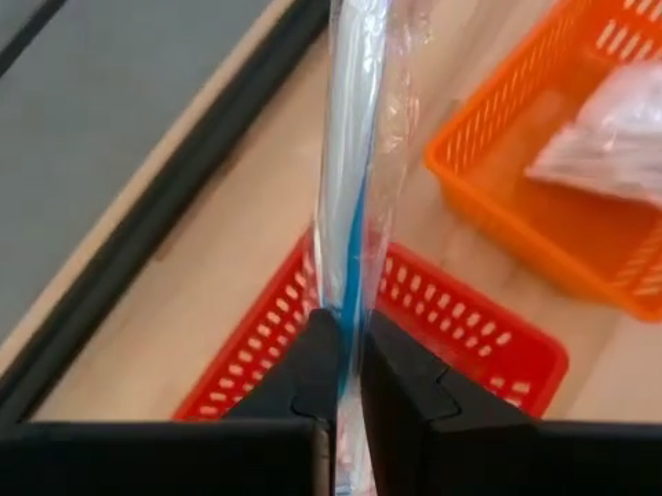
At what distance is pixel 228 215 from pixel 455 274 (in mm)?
134

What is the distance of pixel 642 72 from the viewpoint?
22.5 centimetres

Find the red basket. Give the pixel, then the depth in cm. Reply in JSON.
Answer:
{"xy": [447, 331], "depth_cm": 20.6}

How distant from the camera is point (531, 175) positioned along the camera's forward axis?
9.53 inches

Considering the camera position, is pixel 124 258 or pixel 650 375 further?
pixel 124 258

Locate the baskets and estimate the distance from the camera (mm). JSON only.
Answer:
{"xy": [495, 350], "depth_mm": 190}

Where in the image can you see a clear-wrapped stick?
(353, 181)

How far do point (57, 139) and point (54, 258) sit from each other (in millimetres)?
375

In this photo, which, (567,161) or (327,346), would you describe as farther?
(567,161)

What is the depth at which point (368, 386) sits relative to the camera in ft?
0.27

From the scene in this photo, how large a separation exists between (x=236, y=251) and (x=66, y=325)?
102mm

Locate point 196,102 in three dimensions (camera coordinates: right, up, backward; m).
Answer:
(-0.087, 0.094, -0.285)

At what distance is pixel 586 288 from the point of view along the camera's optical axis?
0.19 m

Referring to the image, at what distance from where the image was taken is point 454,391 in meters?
0.07

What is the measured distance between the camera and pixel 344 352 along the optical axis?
8.6 centimetres

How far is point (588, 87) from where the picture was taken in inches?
10.10

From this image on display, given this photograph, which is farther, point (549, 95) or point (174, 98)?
point (174, 98)

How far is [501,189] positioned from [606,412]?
120mm

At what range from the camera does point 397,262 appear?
0.647 ft

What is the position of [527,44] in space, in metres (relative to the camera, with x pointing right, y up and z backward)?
(0.091, 0.094, -0.210)
